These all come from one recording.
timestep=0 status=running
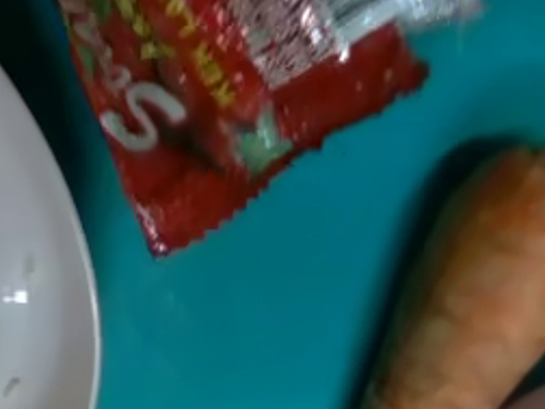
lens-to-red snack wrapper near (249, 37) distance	12 centimetres.
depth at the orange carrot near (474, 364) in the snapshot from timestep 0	13 centimetres.
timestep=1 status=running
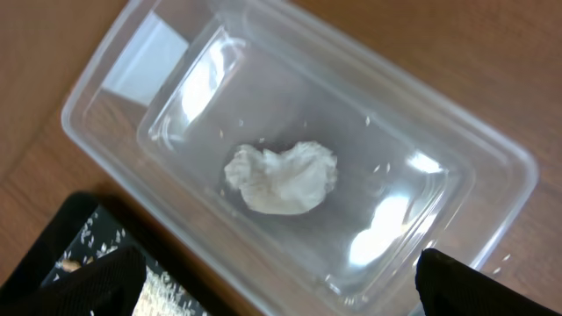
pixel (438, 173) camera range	27 centimetres.
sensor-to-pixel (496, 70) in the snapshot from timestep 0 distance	14 centimetres.
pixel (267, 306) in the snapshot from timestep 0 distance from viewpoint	15 centimetres.
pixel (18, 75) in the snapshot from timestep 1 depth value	39 centimetres.
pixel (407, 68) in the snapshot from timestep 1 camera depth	29 centimetres.
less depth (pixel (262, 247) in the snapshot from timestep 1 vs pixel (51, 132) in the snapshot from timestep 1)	Pixel (262, 247) in the snapshot from timestep 1.
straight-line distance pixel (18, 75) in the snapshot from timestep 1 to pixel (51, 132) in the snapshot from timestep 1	10 centimetres.
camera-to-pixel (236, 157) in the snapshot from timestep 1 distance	31 centimetres.
